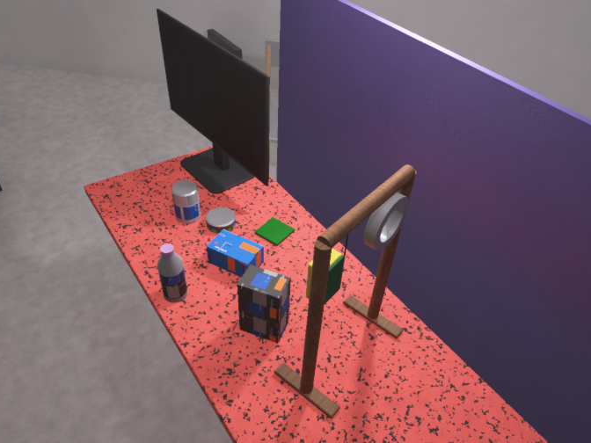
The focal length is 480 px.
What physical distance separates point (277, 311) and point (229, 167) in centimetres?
69.6

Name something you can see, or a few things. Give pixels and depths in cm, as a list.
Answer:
- monitor (217, 106): 140.9 cm
- box (234, 252): 123.6 cm
- bottle (171, 274): 112.0 cm
- tile (274, 231): 138.0 cm

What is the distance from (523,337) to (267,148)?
0.823 meters

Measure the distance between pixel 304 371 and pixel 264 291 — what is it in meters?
0.184

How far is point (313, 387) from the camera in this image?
1.022 meters

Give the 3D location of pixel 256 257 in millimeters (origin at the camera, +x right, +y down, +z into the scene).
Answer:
(-102, 95, 1244)

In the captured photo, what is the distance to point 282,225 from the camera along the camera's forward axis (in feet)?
4.597

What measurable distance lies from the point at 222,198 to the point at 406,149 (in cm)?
58.3

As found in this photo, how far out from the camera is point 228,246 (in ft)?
4.107

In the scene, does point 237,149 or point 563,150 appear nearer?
point 563,150

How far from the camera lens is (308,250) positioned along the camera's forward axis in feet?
4.408

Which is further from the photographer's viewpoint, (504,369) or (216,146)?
(216,146)

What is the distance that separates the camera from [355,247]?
5.547ft

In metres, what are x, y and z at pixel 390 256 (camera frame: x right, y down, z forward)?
(0.202, 0.074, 1.011)

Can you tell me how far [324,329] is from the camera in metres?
1.148

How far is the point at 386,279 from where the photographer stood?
3.497 feet

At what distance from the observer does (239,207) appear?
1.464m

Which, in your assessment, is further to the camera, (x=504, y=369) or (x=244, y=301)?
(x=504, y=369)
